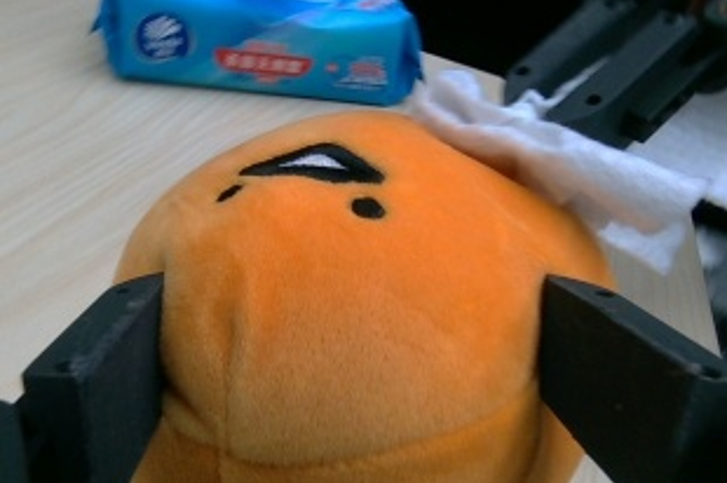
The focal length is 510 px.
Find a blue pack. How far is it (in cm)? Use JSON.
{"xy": [266, 43], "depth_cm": 30.7}
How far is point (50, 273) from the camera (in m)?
0.20
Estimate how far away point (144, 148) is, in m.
0.27
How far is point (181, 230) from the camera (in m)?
0.09
